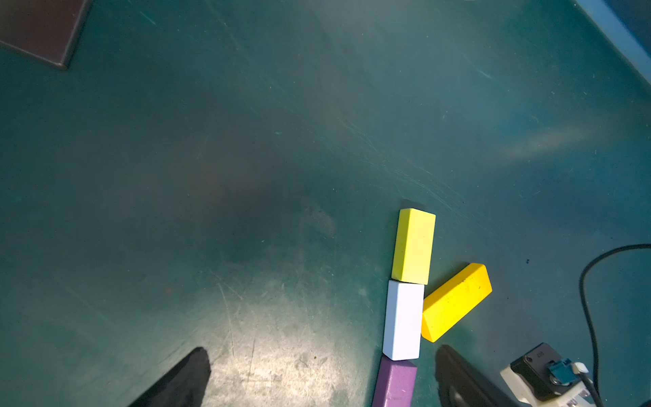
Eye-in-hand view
the slanted orange-yellow block seen at (462, 293) real width: 3.5 cm.
range to the slanted orange-yellow block seen at (462, 293): 21.9 cm.
